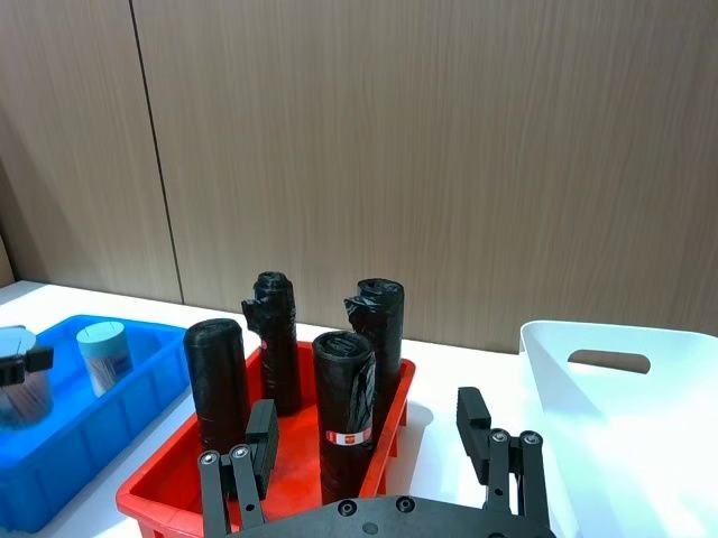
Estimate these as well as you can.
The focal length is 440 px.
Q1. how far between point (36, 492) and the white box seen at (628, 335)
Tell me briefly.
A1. Around 0.55 meters.

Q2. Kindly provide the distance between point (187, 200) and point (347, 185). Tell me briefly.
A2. About 0.26 meters, straight-line.

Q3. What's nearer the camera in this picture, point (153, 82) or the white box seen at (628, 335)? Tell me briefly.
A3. The white box seen at (628, 335), by the look of it.

